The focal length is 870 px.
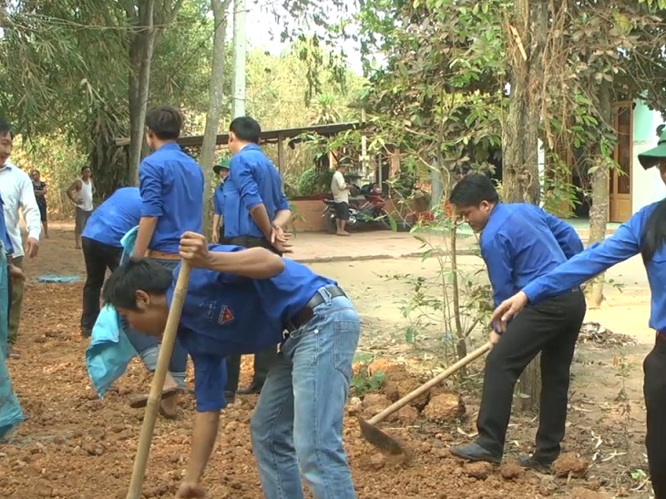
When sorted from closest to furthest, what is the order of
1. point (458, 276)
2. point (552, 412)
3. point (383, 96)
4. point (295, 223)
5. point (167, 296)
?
point (167, 296)
point (552, 412)
point (458, 276)
point (383, 96)
point (295, 223)

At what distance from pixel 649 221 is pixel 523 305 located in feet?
1.91

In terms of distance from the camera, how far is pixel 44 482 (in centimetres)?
407

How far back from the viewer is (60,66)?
9.83 meters

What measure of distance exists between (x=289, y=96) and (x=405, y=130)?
3052 cm

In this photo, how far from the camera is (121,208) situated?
6.42 m

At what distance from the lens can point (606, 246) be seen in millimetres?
3264

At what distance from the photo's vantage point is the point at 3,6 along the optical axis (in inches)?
325

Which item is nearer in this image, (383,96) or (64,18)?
(383,96)

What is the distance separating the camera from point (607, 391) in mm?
6202

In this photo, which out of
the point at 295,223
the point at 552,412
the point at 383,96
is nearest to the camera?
the point at 552,412

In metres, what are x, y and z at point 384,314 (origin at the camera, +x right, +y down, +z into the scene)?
(0.57, 0.71, 9.40)

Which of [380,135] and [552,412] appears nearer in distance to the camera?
[552,412]

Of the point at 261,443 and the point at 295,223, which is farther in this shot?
the point at 295,223

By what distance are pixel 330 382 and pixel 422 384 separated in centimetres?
260

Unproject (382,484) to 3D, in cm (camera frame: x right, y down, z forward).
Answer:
(24, 114, 418)

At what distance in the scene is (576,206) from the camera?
5.94 meters

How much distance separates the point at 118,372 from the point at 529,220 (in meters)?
2.19

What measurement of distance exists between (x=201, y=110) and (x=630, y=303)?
51.0 ft

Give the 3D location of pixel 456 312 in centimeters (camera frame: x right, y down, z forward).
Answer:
(81, 42, 567)

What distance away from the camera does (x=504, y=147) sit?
17.1 feet

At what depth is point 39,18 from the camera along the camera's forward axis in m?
8.92

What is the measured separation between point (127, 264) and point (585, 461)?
8.73 feet
